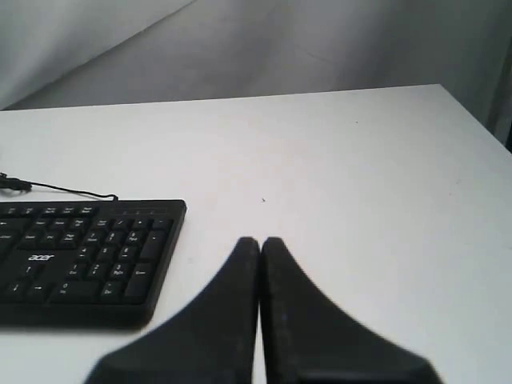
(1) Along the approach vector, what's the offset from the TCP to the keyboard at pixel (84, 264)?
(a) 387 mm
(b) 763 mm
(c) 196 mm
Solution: (c)
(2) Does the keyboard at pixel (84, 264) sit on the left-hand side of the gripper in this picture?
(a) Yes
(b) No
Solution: (a)
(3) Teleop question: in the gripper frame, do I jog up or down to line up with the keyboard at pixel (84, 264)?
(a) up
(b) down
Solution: (b)
